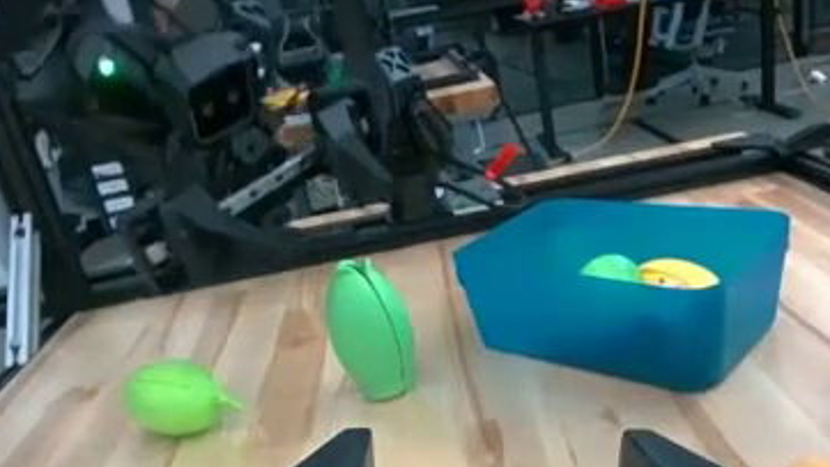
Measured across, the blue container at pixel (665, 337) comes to 19.3 centimetres.
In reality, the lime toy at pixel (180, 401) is 5.3 centimetres wide.
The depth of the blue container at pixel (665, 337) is 40.7 centimetres.
